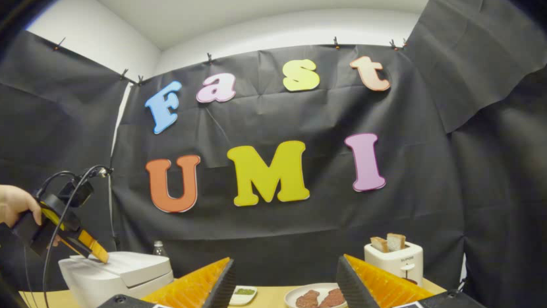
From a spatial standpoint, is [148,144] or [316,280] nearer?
[316,280]

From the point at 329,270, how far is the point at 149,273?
0.746 meters

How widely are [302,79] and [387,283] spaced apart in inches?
44.11

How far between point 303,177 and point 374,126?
439 mm

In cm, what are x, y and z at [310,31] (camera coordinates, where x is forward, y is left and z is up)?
(163.4, -32.3, 129.4)

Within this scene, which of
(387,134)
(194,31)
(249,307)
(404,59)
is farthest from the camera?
(194,31)

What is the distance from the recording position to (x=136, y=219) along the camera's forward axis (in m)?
0.894

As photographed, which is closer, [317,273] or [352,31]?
[317,273]

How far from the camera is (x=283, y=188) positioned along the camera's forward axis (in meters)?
0.925

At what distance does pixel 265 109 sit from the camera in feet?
3.398

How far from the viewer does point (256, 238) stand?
87.7 cm

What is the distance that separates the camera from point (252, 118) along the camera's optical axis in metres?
1.032

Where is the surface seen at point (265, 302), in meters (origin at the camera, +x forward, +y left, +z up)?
(0.496, 0.030, -0.506)

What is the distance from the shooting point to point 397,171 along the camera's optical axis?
33.39 inches

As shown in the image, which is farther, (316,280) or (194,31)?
(194,31)

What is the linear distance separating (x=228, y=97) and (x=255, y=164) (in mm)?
449

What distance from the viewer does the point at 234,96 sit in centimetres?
109.2

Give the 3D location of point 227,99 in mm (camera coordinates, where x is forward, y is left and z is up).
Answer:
(1085, 243, 335)

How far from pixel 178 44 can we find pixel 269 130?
79.89 inches

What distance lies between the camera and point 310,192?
90.8cm

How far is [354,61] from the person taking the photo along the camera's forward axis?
1.065 meters

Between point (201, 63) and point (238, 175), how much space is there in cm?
88.9

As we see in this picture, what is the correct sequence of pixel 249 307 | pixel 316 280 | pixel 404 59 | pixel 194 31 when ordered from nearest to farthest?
pixel 249 307
pixel 316 280
pixel 404 59
pixel 194 31
